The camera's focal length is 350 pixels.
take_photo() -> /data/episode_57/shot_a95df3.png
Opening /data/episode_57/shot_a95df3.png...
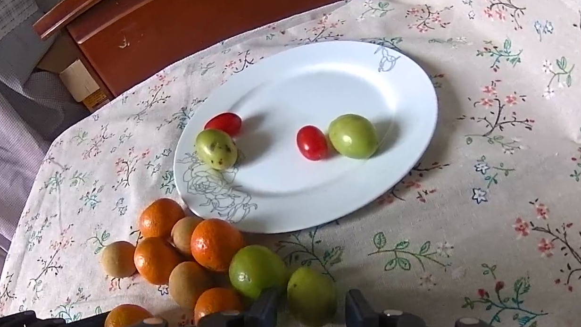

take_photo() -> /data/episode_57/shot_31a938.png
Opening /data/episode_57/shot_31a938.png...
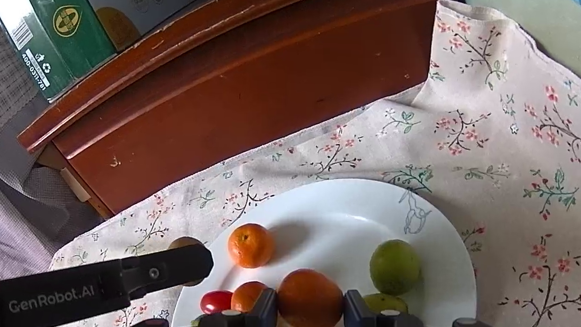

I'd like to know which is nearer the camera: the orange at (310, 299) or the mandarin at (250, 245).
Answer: the orange
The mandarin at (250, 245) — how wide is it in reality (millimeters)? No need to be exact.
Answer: 34 mm
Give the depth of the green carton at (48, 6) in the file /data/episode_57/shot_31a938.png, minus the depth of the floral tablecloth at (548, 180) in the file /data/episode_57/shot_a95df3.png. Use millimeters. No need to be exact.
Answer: 31 mm
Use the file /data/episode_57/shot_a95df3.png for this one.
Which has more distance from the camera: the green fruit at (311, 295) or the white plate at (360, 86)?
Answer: the white plate
